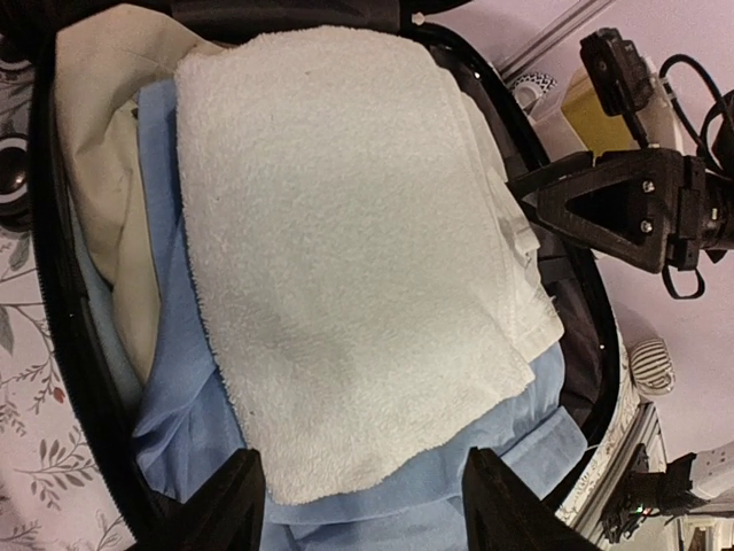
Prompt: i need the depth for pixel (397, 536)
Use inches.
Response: 5.9

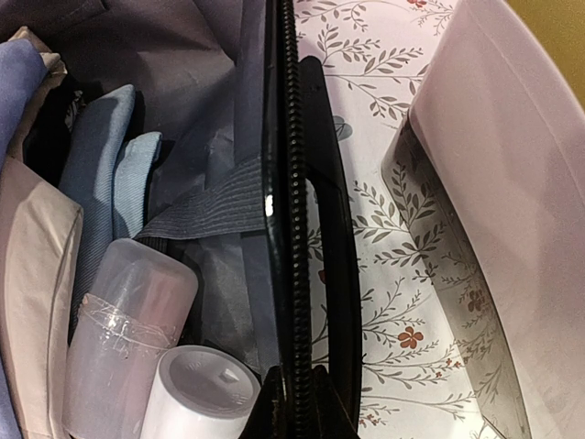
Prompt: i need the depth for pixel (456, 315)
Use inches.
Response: 6.0

